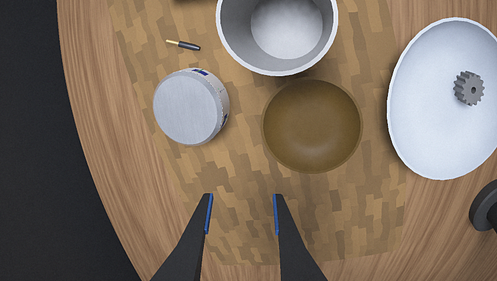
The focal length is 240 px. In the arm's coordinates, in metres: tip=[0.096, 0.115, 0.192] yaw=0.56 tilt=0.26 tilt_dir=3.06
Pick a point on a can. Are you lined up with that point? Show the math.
Can: at (191, 106)
Spot straight below the gripper: (268, 132)
Gap right in the picture ≈ -0.078 m
Gap up in the picture ≈ 0.030 m
Picture right, in the arm's axes = (cos(yaw), sin(yaw)) = (cos(0.56), sin(0.56)) = (0.847, 0.531)
Picture up, in the arm's axes = (-sin(yaw), cos(yaw)) = (-0.531, 0.847)
Move = gap right × picture right + gap up × picture up = -0.078 × (0.847, 0.531) + 0.030 × (-0.531, 0.847) = (-0.082, -0.016) m
New position = tip + move = (0.096, 0.115) + (-0.082, -0.016) = (0.014, 0.099) m
Distance to move = √((-0.082)² + (-0.016)²) = 0.084 m
Lined up (within 0.02 m)? 0.084 ≥ 0.02, so no
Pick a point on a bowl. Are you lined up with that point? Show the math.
Bowl: at (312, 124)
Spot straight below the gripper: (268, 132)
Gap right in the picture ≈ 0.047 m
Gap up in the picture ≈ 0.009 m
Picture right, in the arm's axes = (cos(yaw), sin(yaw)) = (cos(0.56), sin(0.56)) = (0.847, 0.531)
Picture up, in the arm's axes = (-sin(yaw), cos(yaw)) = (-0.531, 0.847)
Move = gap right × picture right + gap up × picture up = 0.047 × (0.847, 0.531) + 0.009 × (-0.531, 0.847) = (0.035, 0.033) m
New position = tip + move = (0.096, 0.115) + (0.035, 0.033) = (0.131, 0.148) m
Distance to move = √(0.035² + 0.033²) = 0.048 m
Lined up (within 0.02 m)? 0.048 ≥ 0.02, so no
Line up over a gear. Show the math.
Gear: at (469, 88)
Spot straight below the gripper: (268, 132)
Gap right in the picture ≈ 0.218 m
Gap up in the picture ≈ 0.077 m
Picture right, in the arm's axes = (cos(yaw), sin(yaw)) = (cos(0.56), sin(0.56)) = (0.847, 0.531)
Picture up, in the arm's axes = (-sin(yaw), cos(yaw)) = (-0.531, 0.847)
Move = gap right × picture right + gap up × picture up = 0.218 × (0.847, 0.531) + 0.077 × (-0.531, 0.847) = (0.144, 0.181) m
New position = tip + move = (0.096, 0.115) + (0.144, 0.181) = (0.240, 0.296) m
Distance to move = √(0.144² + 0.181²) = 0.231 m
Lined up before moving (within 0.02 m)? 0.231 ≥ 0.02, so no
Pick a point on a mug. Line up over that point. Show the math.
Mug: at (277, 33)
Spot straight below the gripper: (268, 132)
Gap right in the picture ≈ 0.005 m
Gap up in the picture ≈ 0.104 m
Picture right, in the arm's axes = (cos(yaw), sin(yaw)) = (cos(0.56), sin(0.56)) = (0.847, 0.531)
Picture up, in the arm's axes = (-sin(yaw), cos(yaw)) = (-0.531, 0.847)
Move = gap right × picture right + gap up × picture up = 0.005 × (0.847, 0.531) + 0.104 × (-0.531, 0.847) = (-0.051, 0.091) m
New position = tip + move = (0.096, 0.115) + (-0.051, 0.091) = (0.045, 0.206) m
Distance to move = √((-0.051)² + 0.091²) = 0.104 m
Lined up before moving (within 0.02 m)? 0.104 ≥ 0.02, so no
